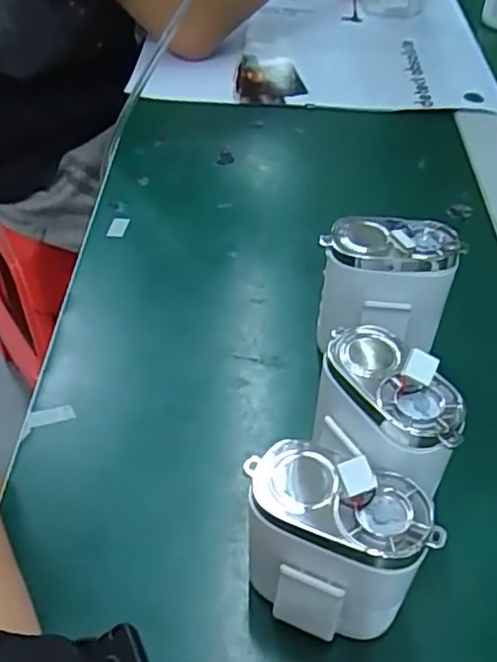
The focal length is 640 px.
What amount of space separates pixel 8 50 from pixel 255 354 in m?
0.53

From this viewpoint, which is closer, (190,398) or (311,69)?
(190,398)

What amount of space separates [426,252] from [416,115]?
0.978ft

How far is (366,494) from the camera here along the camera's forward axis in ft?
0.73

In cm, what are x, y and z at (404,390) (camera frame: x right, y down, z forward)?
(6.5, 2.5, 25.9)

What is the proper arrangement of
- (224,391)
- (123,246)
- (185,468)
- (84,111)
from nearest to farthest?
(185,468) < (224,391) < (123,246) < (84,111)

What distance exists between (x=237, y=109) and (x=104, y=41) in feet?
0.66

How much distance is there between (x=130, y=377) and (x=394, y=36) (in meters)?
0.54

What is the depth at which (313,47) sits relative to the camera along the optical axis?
714 millimetres

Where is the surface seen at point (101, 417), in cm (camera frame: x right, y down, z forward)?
(-8.1, 4.8, 35.3)

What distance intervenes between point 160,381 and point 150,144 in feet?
0.80

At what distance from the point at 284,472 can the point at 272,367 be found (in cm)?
14.5

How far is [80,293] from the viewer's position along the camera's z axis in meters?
0.41

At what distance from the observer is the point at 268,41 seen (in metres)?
0.68

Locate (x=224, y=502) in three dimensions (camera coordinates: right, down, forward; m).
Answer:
(-0.012, 0.085, 0.310)

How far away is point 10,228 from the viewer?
0.89 meters

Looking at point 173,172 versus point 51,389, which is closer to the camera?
point 51,389

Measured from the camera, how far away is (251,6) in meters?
0.65

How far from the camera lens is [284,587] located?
23.7 centimetres

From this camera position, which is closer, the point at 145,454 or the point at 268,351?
the point at 145,454

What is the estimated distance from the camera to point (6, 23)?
696 millimetres

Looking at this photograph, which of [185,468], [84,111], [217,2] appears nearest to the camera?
[185,468]

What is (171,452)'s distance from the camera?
1.104 feet
